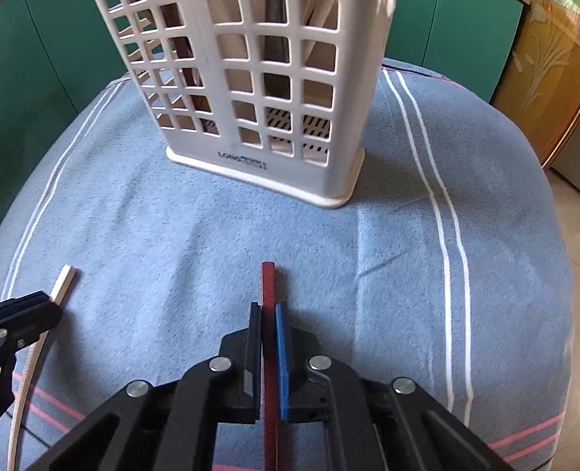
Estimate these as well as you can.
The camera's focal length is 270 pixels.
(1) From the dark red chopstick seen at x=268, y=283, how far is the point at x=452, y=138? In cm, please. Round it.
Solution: My estimate is 19 cm.
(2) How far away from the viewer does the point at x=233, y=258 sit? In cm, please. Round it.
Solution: The point at x=233, y=258 sits about 14 cm away.
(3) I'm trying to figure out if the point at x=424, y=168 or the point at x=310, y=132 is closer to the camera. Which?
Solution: That would be the point at x=310, y=132.
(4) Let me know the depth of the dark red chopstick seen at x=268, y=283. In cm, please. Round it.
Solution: It's 13 cm away.
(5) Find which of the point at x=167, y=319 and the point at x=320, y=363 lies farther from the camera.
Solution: Farther: the point at x=167, y=319
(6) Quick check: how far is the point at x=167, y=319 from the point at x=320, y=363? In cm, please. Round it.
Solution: They're about 8 cm apart.
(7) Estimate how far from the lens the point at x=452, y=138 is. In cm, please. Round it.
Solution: About 18 cm from the camera.
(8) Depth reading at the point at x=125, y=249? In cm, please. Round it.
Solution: About 14 cm.
